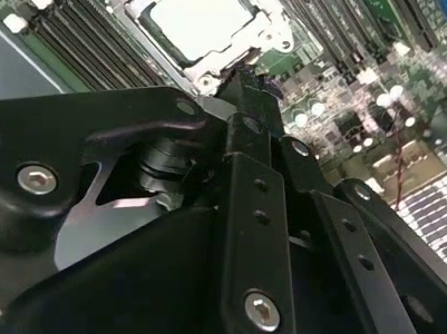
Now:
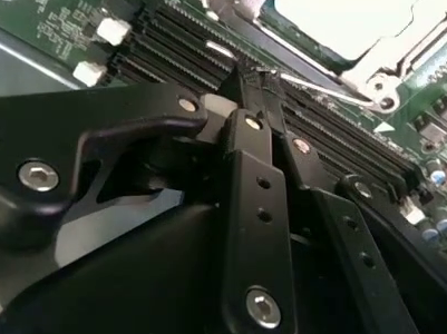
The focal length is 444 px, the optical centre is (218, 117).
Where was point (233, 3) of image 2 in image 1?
[124, 5]
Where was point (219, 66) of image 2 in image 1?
[106, 45]
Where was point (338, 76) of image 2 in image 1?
[182, 70]
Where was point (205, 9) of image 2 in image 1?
[106, 4]
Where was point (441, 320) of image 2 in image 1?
on the gripper
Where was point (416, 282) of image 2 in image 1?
on the gripper
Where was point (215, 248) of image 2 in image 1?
on the gripper
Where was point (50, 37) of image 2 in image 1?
out of view
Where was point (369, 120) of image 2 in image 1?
hidden
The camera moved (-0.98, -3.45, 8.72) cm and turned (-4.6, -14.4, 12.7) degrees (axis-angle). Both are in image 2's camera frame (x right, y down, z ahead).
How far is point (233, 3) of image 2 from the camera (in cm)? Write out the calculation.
In image 1: (124, 5)
Lens distortion: small
With the camera's turn undone = (124, 5) rotated by (4.6, 14.4, -12.7) degrees = (209, -19)
Shift in x = 209 - 233 = -24 px
Pixels from centre = 209 - 218 = -9 px
Depth = (focal length × move right - pixels from centre × move ahead) / shift = (444 × (-0.98) - (-9) × 8.72) / (-24) = (-435.12 - (-78.48)) / (-24) = -356.64 / (-24) = 14.9 cm
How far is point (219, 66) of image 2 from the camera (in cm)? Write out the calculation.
In image 1: (106, 45)
Lens distortion: small
With the camera's turn undone = (106, 45) rotated by (4.6, 14.4, -12.7) degrees = (202, 25)
Shift in y = 25 - 66 = -41 px
Pixels from centre = 25 - 117 = -92 px
Depth = (focal length × move down - pixels from centre × move ahead) / shift = (444 × (-3.45) - (-92) × 8.72) / (-41) = (-1531.8 - (-802.24)) / (-41) = -729.56 / (-41) = 17.8 cm
